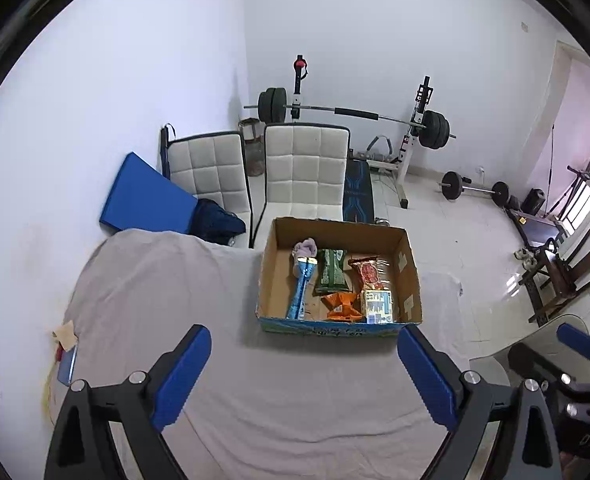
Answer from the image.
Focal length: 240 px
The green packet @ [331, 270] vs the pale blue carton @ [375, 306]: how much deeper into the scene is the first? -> by 0.076 m
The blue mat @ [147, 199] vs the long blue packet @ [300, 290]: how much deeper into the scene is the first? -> by 0.284 m
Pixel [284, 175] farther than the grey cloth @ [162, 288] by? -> That's about 0.578 m.
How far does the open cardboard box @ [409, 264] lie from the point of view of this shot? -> Approximately 0.505 m.
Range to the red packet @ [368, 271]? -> It's 0.555 m away.
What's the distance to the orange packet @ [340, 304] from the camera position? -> I'd estimate 0.513 m.
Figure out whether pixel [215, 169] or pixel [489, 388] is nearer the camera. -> Should be pixel [489, 388].
